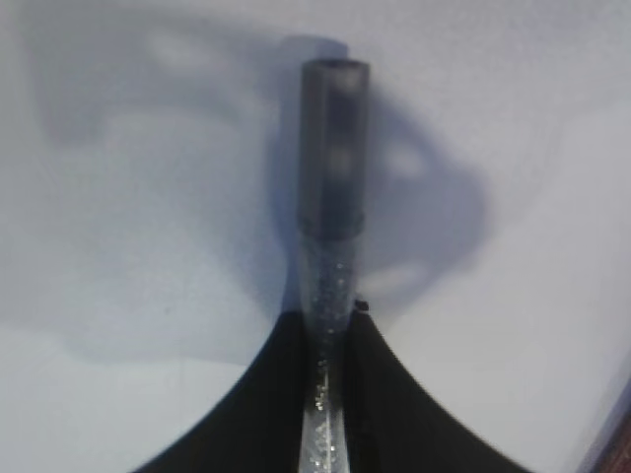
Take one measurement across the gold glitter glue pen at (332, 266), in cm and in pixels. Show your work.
True span ≈ 1.2 cm
Edge pixels: (300, 265), (355, 267)
Span in the image = √((355 - 300)² + (267 - 265)²) = 55 px
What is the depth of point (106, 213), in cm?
9.9
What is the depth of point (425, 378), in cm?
12.8
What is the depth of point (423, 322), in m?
0.12
